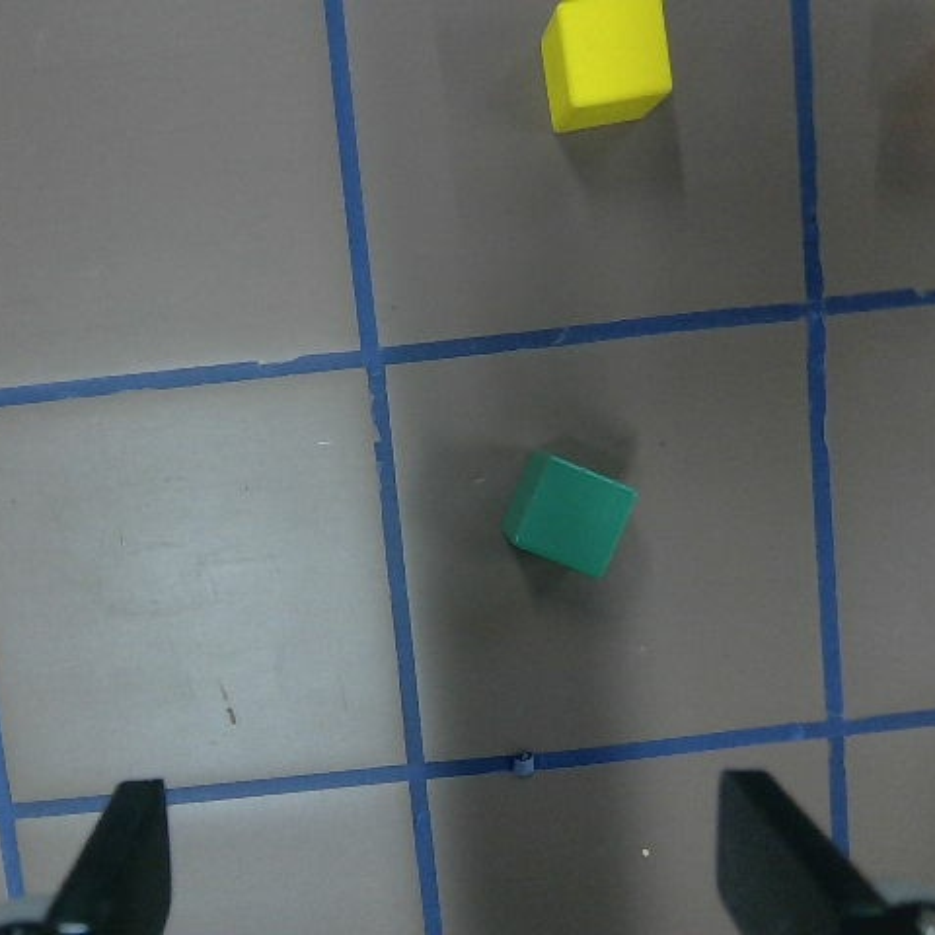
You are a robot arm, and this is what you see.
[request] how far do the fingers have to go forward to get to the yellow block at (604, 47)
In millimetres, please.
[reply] 296 mm
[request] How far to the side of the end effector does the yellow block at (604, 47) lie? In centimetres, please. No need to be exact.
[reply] right: 10 cm
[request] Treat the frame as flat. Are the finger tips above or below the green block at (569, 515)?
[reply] below
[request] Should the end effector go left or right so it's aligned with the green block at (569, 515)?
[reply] right
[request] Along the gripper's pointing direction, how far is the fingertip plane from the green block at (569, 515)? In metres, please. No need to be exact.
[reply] 0.29 m
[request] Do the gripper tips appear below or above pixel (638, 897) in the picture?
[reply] above
